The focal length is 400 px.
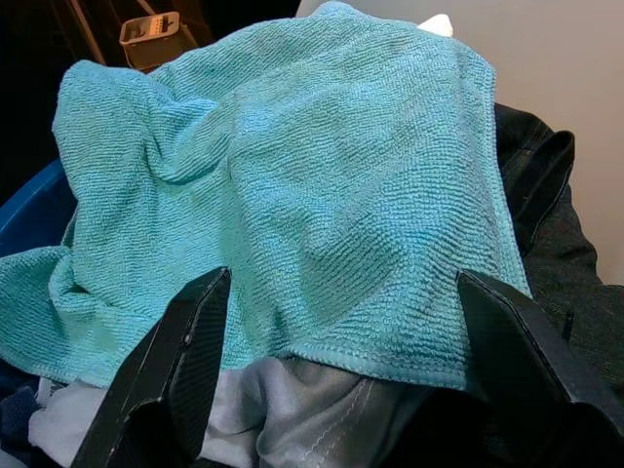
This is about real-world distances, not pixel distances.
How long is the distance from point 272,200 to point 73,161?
134 millimetres

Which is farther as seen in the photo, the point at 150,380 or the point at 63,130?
the point at 63,130

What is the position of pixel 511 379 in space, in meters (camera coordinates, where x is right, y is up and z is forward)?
(0.042, -0.032, 0.082)

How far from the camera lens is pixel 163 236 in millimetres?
218

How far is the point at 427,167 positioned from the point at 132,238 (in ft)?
0.540

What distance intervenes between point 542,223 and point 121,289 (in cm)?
20.9

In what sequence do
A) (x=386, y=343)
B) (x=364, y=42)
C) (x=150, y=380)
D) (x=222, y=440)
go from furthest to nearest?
(x=364, y=42) → (x=222, y=440) → (x=386, y=343) → (x=150, y=380)

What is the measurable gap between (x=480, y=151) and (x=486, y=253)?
0.052 meters

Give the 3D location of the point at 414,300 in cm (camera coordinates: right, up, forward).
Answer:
(2.8, -1.9, 10.7)

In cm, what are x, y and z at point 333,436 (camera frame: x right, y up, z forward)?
(0.6, -5.6, 10.6)

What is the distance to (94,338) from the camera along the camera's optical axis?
20.8cm

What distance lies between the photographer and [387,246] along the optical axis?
12.4 centimetres

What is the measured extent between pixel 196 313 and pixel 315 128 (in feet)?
0.368

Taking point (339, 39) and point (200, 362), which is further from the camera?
point (339, 39)

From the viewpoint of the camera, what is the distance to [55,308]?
21.9cm

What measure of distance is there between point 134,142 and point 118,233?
2.05 inches

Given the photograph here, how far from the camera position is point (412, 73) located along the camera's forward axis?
17.0 cm

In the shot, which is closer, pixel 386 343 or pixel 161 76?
pixel 386 343

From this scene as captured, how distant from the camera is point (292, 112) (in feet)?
0.598

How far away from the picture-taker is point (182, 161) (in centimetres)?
22.0

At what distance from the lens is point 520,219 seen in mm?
172

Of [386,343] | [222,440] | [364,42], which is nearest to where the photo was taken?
[386,343]

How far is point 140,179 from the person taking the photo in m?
0.221
